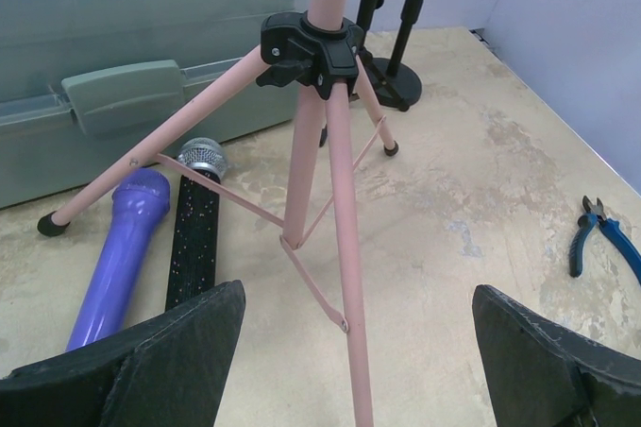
Operator: Cutting a taut straight cable from the camera to each object, which object, the pink metal tripod leg at (338, 111) or the purple microphone at (141, 197), gets the shorter cable?
Robot: the pink metal tripod leg
Operator: For which would a laser rangefinder at the camera measure a shorter light flight time: the black silver-headed microphone at (193, 259) or the pink metal tripod leg at (338, 111)?
Robot: the pink metal tripod leg
Operator: If I poke the left side of the purple microphone at (141, 197), as seen in the image, does it move closer to the pink metal tripod leg at (338, 111)?
Robot: yes
Operator: Cropping steadily from the left border, which object starts losing pixels first: the purple microphone at (141, 197) or the pink metal tripod leg at (338, 111)?
Robot: the purple microphone
